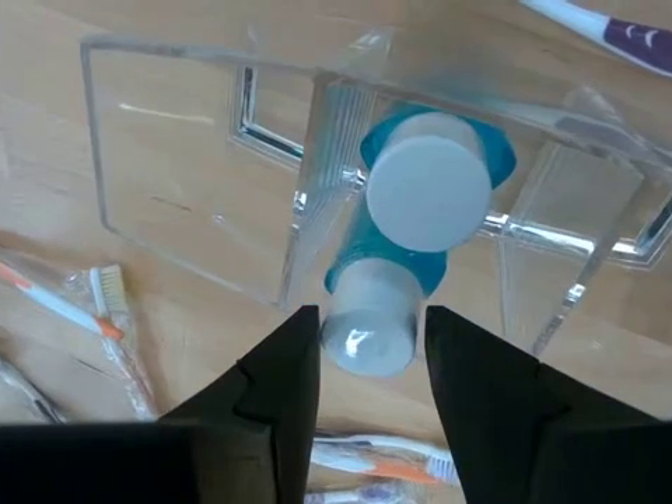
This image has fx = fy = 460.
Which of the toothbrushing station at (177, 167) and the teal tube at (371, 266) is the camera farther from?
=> the toothbrushing station
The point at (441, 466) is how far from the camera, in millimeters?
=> about 266mm
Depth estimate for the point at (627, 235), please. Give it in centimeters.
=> about 17.0cm
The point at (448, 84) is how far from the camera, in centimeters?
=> about 15.8cm
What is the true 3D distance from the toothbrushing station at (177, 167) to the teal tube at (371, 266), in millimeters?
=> about 141mm
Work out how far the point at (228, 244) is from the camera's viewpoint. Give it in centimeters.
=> about 22.5cm
